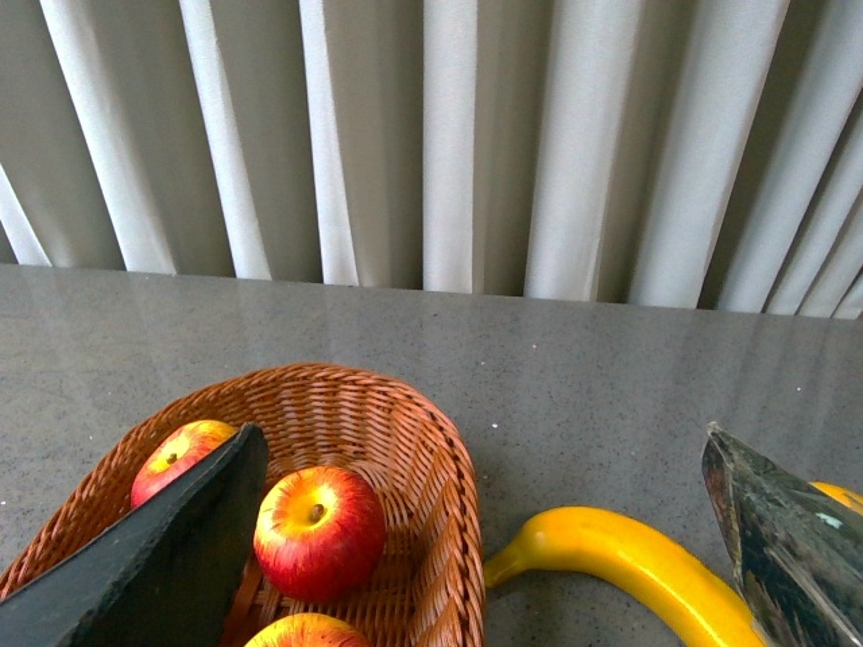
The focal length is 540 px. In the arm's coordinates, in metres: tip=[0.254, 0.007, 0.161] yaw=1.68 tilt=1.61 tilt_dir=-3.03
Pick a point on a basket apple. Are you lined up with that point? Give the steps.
Basket apple: at (318, 539)
Spot straight below the gripper: below the image
Error right in the image ≈ -0.061 m
Error up in the image ≈ 0.112 m
Image right, in the arm's axes = (cos(yaw), sin(yaw)) = (cos(1.68), sin(1.68)) = (-0.109, 0.994)
Image up, in the arm's axes = (-sin(yaw), cos(yaw)) = (-0.994, -0.109)
Move = error right × image right + error up × image up = -0.061 × (-0.109, 0.994) + 0.112 × (-0.994, -0.109) = (-0.105, -0.073) m
New position = tip + move = (0.254, 0.007) + (-0.105, -0.073) = (0.149, -0.066) m
Length of the move = √((-0.105)² + (-0.073)²) = 0.128 m
Lined up (within 0.02 m)? 0.128 ≥ 0.02, so no
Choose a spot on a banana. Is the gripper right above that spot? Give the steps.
Banana: at (598, 542)
Spot straight below the gripper: below the image
Error right in the image ≈ 0.101 m
Error up in the image ≈ 0.150 m
Image right, in the arm's axes = (cos(yaw), sin(yaw)) = (cos(1.68), sin(1.68)) = (-0.109, 0.994)
Image up, in the arm's axes = (-sin(yaw), cos(yaw)) = (-0.994, -0.109)
Move = error right × image right + error up × image up = 0.101 × (-0.109, 0.994) + 0.150 × (-0.994, -0.109) = (-0.160, 0.084) m
New position = tip + move = (0.254, 0.007) + (-0.160, 0.084) = (0.094, 0.091) m
Length of the move = √((-0.160)² + 0.084²) = 0.181 m
Lined up (within 0.02 m)? 0.181 ≥ 0.02, so no
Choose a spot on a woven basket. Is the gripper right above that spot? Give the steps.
Woven basket: at (321, 414)
Spot straight below the gripper: below the image
Error right in the image ≈ -0.086 m
Error up in the image ≈ 0.256 m
Image right, in the arm's axes = (cos(yaw), sin(yaw)) = (cos(1.68), sin(1.68)) = (-0.109, 0.994)
Image up, in the arm's axes = (-sin(yaw), cos(yaw)) = (-0.994, -0.109)
Move = error right × image right + error up × image up = -0.086 × (-0.109, 0.994) + 0.256 × (-0.994, -0.109) = (-0.245, -0.113) m
New position = tip + move = (0.254, 0.007) + (-0.245, -0.113) = (0.009, -0.106) m
Length of the move = √((-0.245)² + (-0.113)²) = 0.270 m
Lined up (within 0.02 m)? 0.270 ≥ 0.02, so no
